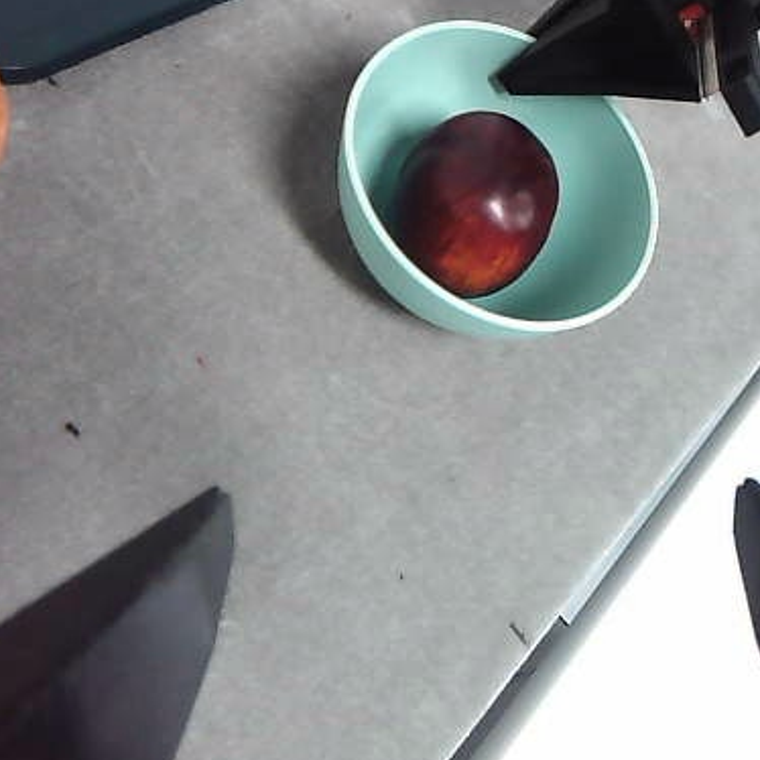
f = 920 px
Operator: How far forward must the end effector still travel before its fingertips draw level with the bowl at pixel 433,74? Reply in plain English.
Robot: Counting only the direction the gripper points, the bowl at pixel 433,74 is ahead of the jaw tips by 25.1 centimetres.
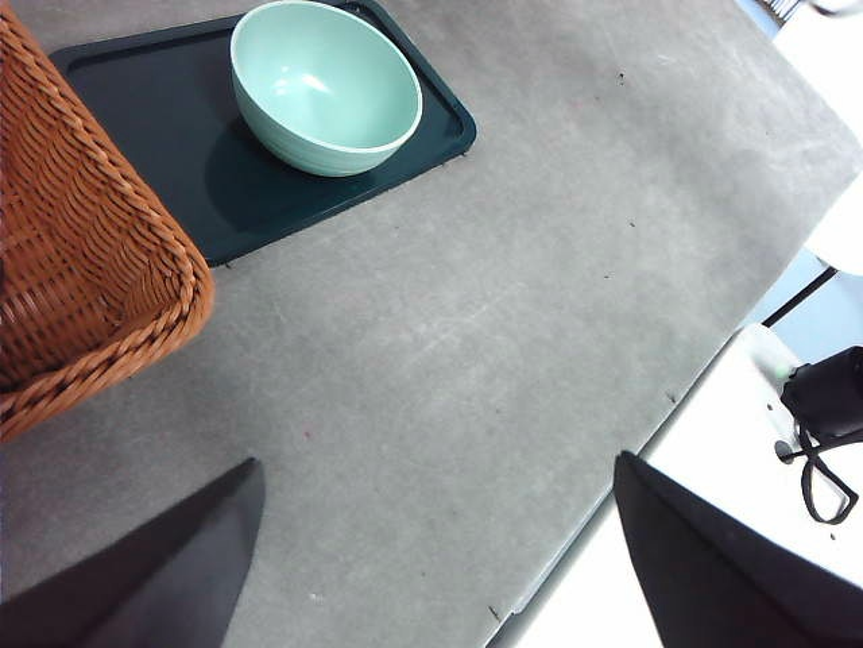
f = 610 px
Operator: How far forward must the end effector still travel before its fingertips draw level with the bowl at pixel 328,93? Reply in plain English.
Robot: Counting only the direction the gripper points, the bowl at pixel 328,93 is ahead of the jaw tips by 36.4 centimetres.
